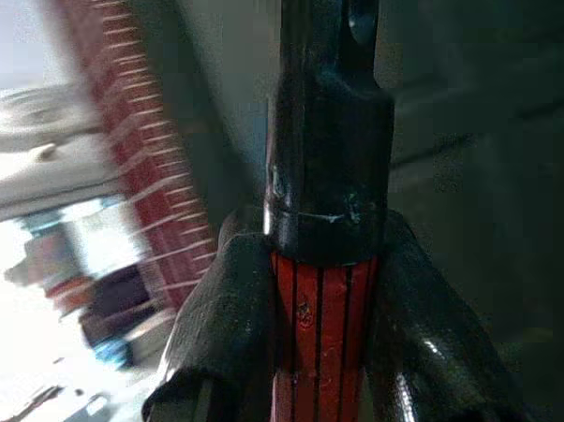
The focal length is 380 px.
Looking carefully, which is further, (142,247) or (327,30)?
(142,247)

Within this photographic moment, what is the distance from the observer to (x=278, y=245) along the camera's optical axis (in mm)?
70

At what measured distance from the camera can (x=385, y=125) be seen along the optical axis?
6.5 centimetres

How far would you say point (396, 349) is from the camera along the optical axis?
0.062m

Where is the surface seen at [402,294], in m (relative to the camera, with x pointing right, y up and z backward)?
(0.020, -0.014, -0.064)

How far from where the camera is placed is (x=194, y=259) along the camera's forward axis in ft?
1.808

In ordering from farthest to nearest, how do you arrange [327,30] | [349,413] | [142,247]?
[142,247], [349,413], [327,30]

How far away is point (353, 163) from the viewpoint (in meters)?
0.063

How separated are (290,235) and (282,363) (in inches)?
1.08

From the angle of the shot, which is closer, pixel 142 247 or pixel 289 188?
pixel 289 188

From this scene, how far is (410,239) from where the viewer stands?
0.251 ft

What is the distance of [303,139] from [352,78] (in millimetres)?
13

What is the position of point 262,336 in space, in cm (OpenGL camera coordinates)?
(-0.3, -2.0, -6.1)

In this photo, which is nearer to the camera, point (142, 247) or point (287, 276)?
point (287, 276)

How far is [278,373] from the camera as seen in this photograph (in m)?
0.078

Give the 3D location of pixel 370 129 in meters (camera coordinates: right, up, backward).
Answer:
(0.015, 0.014, -0.063)

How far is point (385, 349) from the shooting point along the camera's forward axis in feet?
0.212

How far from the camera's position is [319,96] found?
2.41 inches

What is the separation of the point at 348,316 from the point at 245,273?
0.021 meters

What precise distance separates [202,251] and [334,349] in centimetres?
48.9

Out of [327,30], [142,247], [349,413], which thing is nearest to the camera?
[327,30]

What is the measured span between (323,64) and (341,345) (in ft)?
0.169
